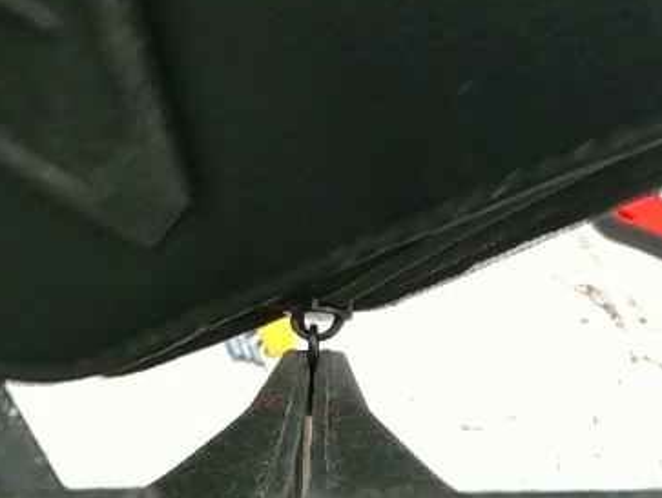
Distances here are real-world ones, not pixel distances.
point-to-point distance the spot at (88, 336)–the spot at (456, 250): 3 inches
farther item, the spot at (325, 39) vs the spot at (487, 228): the spot at (487, 228)
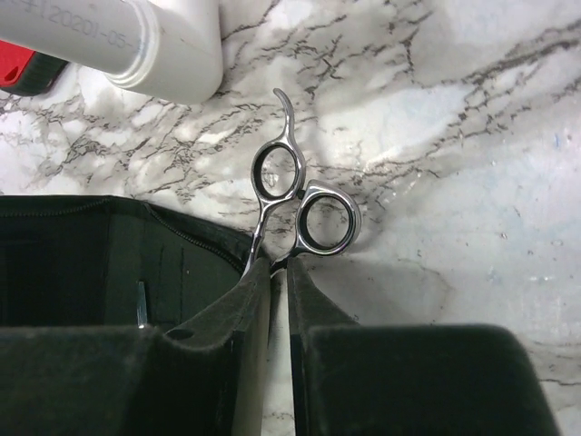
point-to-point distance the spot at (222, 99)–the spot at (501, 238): 5 inches
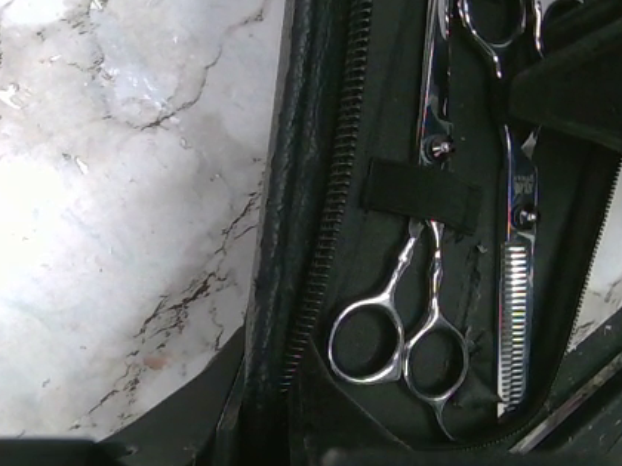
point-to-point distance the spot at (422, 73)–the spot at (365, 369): 4 inches
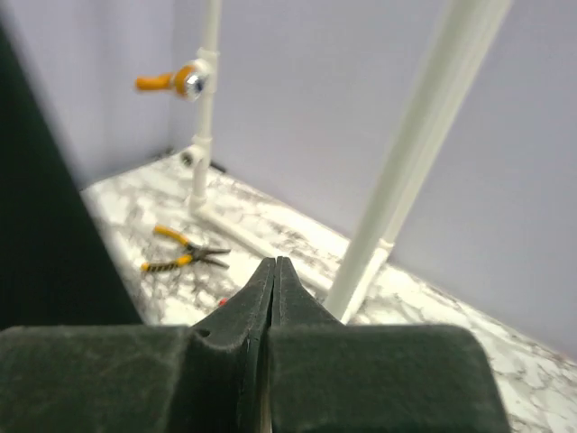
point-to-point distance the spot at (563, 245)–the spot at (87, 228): 28 inches
